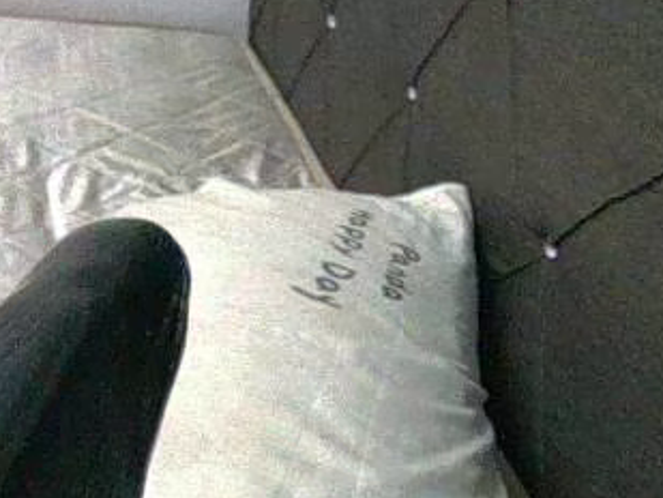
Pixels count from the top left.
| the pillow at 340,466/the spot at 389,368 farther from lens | spot at 389,368 |
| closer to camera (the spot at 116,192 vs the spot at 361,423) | spot at 361,423 |
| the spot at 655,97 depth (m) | 0.50 |
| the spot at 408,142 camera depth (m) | 0.82 |
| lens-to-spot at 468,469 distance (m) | 0.46 |
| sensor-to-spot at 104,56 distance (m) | 1.23 |
